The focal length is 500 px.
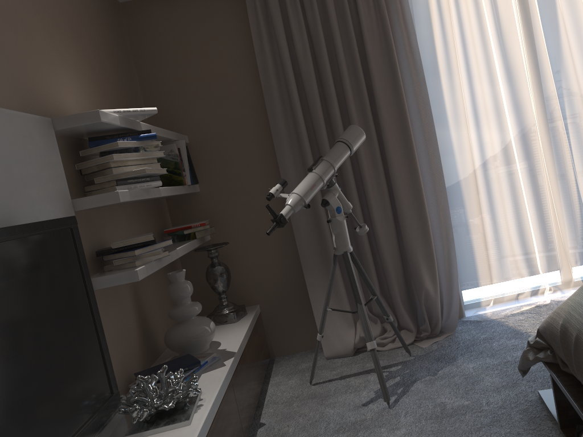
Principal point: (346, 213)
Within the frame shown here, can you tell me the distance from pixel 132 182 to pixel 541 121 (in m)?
2.62

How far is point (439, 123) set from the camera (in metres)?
3.32

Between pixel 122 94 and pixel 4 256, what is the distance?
184 centimetres

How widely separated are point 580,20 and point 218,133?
2502 mm

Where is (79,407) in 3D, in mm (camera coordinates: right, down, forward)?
(-804, 584, 1507)

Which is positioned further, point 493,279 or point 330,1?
point 493,279

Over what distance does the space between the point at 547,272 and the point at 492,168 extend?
2.76 feet

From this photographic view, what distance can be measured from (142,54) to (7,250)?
2.27m

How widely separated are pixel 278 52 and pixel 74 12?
1.18 metres

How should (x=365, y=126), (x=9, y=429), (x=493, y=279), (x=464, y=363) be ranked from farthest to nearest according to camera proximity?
(x=493, y=279), (x=365, y=126), (x=464, y=363), (x=9, y=429)

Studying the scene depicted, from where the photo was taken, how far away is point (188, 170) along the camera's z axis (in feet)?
10.0

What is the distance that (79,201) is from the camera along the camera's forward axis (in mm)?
1997

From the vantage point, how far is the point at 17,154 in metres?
1.69

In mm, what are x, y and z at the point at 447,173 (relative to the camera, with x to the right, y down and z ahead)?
(678, -270, 3356)

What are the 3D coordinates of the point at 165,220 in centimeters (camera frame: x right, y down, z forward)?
(-117, 5, 324)

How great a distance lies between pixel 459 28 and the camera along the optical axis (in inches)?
130

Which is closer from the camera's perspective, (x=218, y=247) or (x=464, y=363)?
(x=464, y=363)

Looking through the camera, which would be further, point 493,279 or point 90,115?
point 493,279

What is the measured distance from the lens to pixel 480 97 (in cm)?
330

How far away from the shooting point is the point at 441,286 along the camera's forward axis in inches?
132

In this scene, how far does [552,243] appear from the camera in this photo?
11.1 ft

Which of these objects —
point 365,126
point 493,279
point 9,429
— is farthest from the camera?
point 493,279

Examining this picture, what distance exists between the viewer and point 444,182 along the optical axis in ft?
10.8
